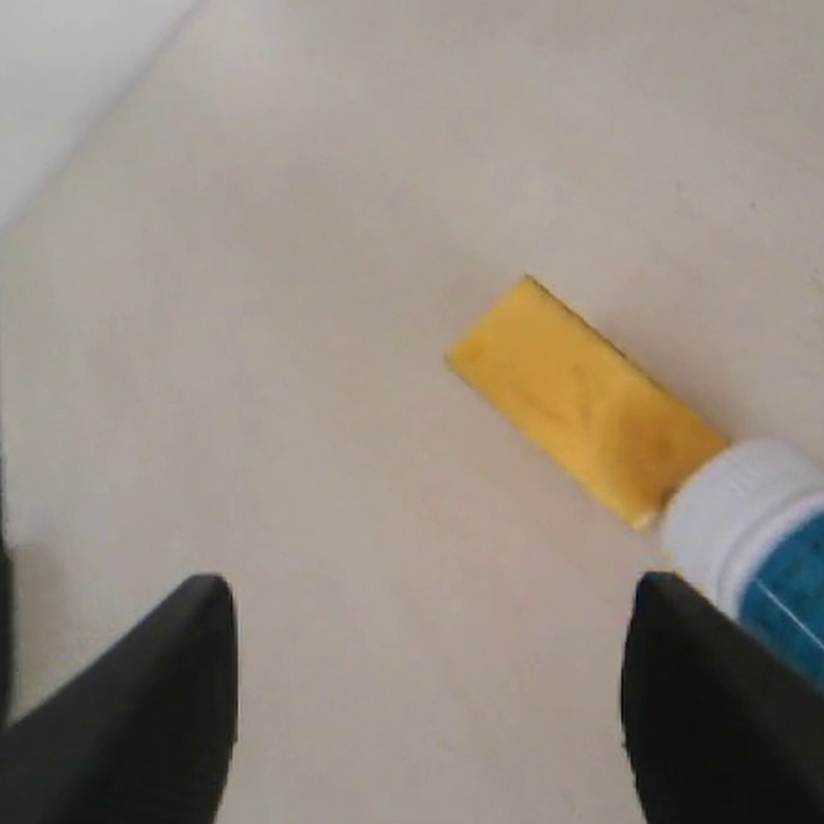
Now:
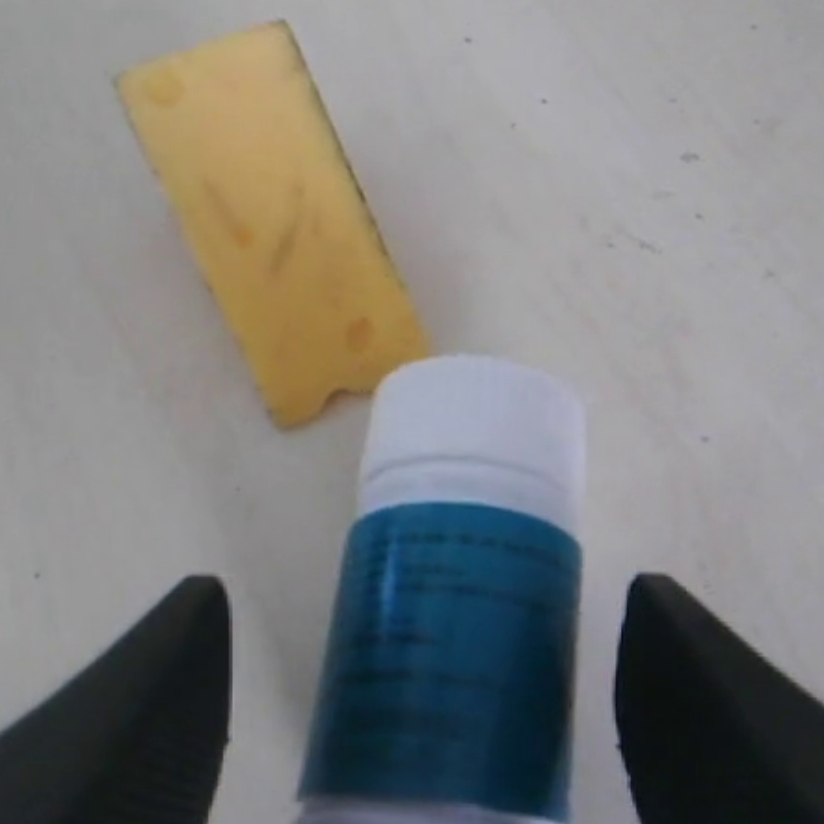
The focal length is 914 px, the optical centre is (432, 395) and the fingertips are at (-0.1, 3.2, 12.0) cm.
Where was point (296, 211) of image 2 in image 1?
[583, 385]
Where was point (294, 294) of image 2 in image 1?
[606, 439]
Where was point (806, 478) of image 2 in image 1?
out of view
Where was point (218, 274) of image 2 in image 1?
[553, 448]
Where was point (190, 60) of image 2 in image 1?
[481, 328]
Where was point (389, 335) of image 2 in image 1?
[686, 440]
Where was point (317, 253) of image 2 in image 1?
[609, 406]
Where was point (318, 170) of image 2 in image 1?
[586, 352]
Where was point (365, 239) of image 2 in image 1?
[638, 382]
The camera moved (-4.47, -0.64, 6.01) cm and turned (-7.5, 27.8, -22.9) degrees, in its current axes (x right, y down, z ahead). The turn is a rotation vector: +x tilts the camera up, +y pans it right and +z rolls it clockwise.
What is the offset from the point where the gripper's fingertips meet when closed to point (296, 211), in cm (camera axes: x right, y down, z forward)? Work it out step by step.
Same point in image 1: (583, 385)
Lens distortion: small
Without the rotation = (583, 385) rotated by (7.5, -27.8, 22.9) degrees = (156, 233)
Disparity in x = 156 - 296 = -140 px
Pixels from centre = 156 - 432 = -276 px
Depth = (focal length · move right - pixels from centre · move ahead) / disparity = (914 · (-4.47) - (-276) · 6.01) / (-140) = (-4085.58 - (-1658.76)) / (-140) = -2426.82 / (-140) = 17.3 cm
Right of the camera = (x - centre x) · depth / focal length = (296 - 432) · 17.3 / 914 = -2.6 cm
Down from the camera = (y - centre y) · depth / focal length = (211 - 395) · 17.3 / 914 = -3.5 cm
Offset = (right, down, depth) - fingertips = (-2.6, -3.5, 17.3) - (-0.1, 3.2, 12.0) = (-2.5, -6.7, 5.3) cm
Is that point where the fingertips would close? no
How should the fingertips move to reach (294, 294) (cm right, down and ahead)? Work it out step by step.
Same point in image 1: (606, 439)
Lens distortion: small
Without the rotation = (606, 439) rotated by (7.5, -27.8, 22.9) degrees = (156, 295)
Disparity in x = 156 - 294 = -138 px
Pixels from centre = 156 - 432 = -276 px
Depth = (focal length · move right - pixels from centre · move ahead) / disparity = (914 · (-4.47) - (-276) · 6.01) / (-138) = (-4085.58 - (-1658.76)) / (-138) = -2426.82 / (-138) = 17.6 cm
Right of the camera = (x - centre x) · depth / focal length = (294 - 432) · 17.6 / 914 = -2.7 cm
Down from the camera = (y - centre y) · depth / focal length = (294 - 395) · 17.6 / 914 = -1.9 cm
Offset = (right, down, depth) - fingertips = (-2.7, -1.9, 17.6) - (-0.1, 3.2, 12.0) = (-2.6, -5.1, 5.6) cm
Is that point where the fingertips would close? no
